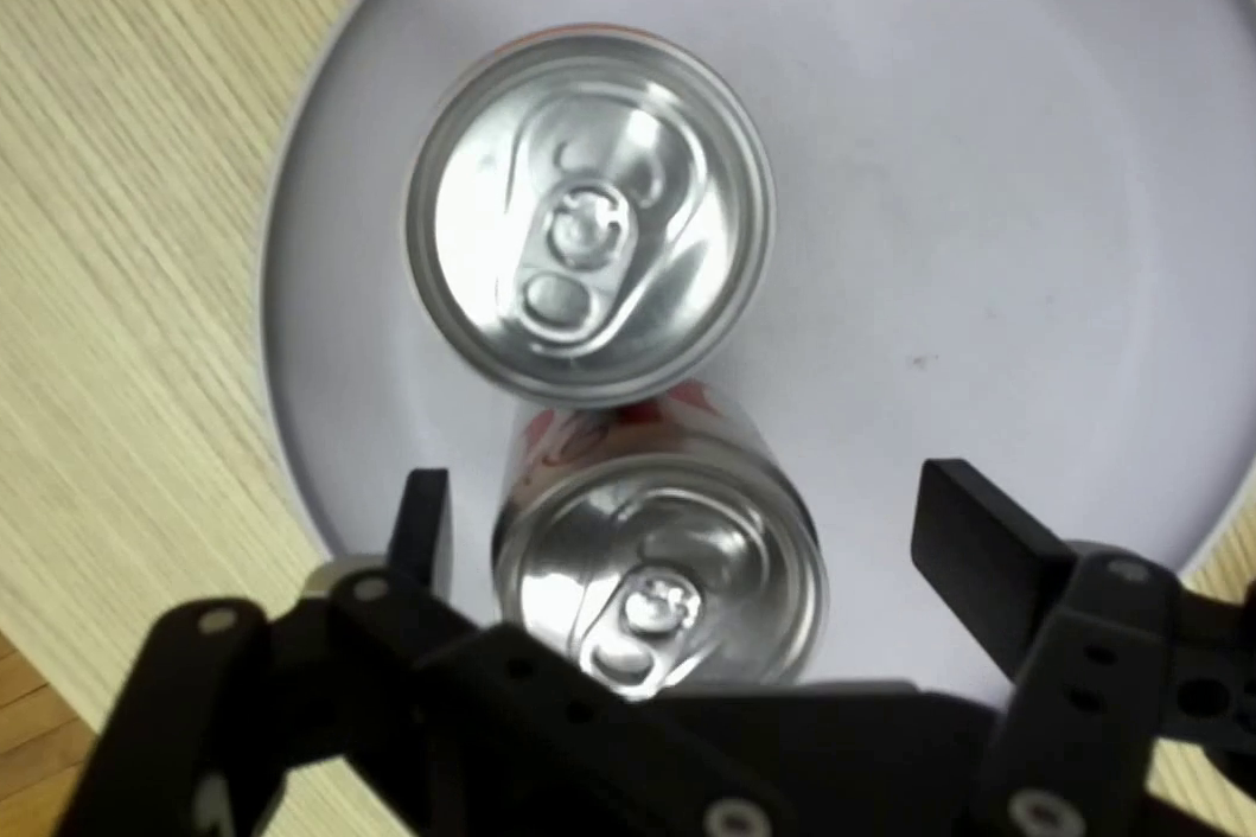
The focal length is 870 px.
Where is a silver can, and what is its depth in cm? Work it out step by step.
Pixel: (594, 206)
Edges: (500, 385), (678, 48)
Size in the image = sqrt((678 - 500)^2 + (385 - 48)^2) = 381 px
True size: about 5.4 cm
Distance = focal length * true size / size in the image = 870 * 5.4 / 381 = 12.3 cm
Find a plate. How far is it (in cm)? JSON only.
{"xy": [1012, 319], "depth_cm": 22.9}
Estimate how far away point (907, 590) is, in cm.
25.2
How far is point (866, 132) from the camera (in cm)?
21.7
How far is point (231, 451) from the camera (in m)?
0.248
